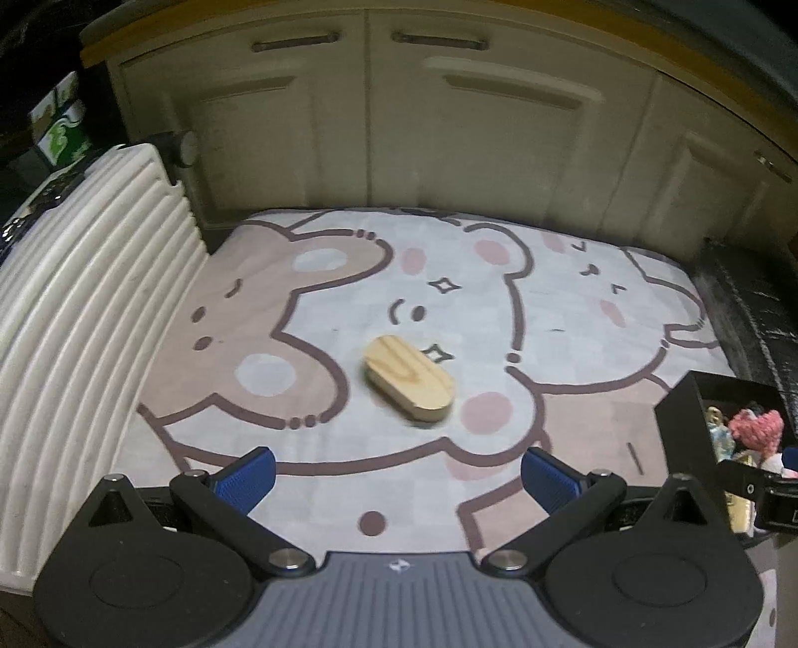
Please give distance of the ribbed cream panel at (84, 319) from the cream cabinet doors at (449, 139). (in inches) Reply in plain English.

Between the ribbed cream panel and the cream cabinet doors, the distance is 17.9 inches.

What depth would a depth sensor at the camera report for the oval light-wood block in inches? Reply in plain English.

The depth of the oval light-wood block is 12.5 inches.

Width across the oval light-wood block, please. (in inches) Reply in plain English.

The oval light-wood block has a width of 1.9 inches.

Estimate the camera's range to the cream cabinet doors. (in inches) Reply in plain English.

The z-distance from the camera to the cream cabinet doors is 16.0 inches.

Of the two, the ribbed cream panel and the cartoon bear play mat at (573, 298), which one is farther back? Reply in plain English.

Comparing the cartoon bear play mat and the ribbed cream panel, the more distant object is the cartoon bear play mat.

Give me the longest visible dimension of the oval light-wood block. (in inches) Reply in plain English.

The longest visible dimension of the oval light-wood block is 3.7 inches.

